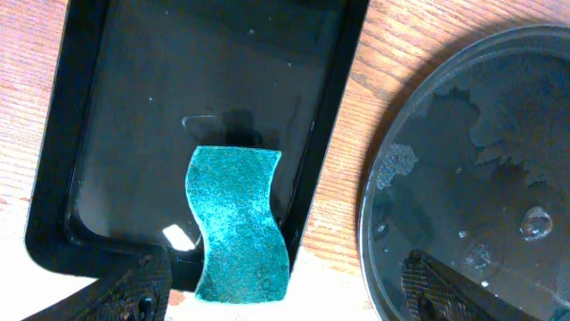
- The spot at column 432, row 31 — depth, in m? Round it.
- 0.26 m, roughly.
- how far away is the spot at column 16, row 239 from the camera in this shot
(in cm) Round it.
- About 23 cm from the camera.
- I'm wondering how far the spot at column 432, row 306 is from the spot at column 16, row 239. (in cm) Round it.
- I'd say 29 cm.
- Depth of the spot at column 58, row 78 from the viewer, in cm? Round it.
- It's roughly 18 cm from the lens.
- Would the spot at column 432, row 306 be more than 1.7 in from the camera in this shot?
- Yes
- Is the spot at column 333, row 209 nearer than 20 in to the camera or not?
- Yes
